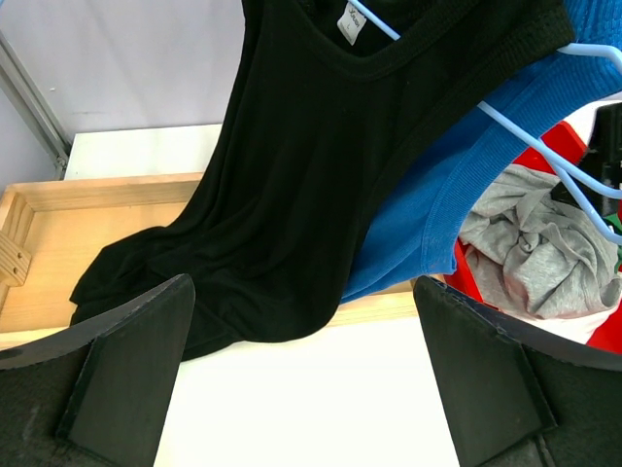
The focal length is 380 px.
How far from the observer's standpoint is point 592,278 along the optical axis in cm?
40.9

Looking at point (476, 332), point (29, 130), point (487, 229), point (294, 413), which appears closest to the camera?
point (476, 332)

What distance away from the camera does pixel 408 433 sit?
0.424 metres

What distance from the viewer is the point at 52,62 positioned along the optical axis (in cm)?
55.3

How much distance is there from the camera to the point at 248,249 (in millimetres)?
432

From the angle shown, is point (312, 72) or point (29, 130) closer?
point (312, 72)

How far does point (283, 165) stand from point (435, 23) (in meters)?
0.186

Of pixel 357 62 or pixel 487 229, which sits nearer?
pixel 357 62

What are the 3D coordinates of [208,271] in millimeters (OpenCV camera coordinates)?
(-127, 43, 462)

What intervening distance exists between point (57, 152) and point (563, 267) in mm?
785

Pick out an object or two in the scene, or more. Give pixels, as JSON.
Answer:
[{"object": "hanger", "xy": [374, 17]}]

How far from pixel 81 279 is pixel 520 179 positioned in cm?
57.2

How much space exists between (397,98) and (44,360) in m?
0.207

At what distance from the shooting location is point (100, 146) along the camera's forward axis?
0.645m

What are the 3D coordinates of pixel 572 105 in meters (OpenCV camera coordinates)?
(0.109, -0.055, 0.157)

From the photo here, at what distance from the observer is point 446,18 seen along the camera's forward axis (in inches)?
6.84

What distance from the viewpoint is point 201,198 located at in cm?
50.0

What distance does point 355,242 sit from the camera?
0.322m
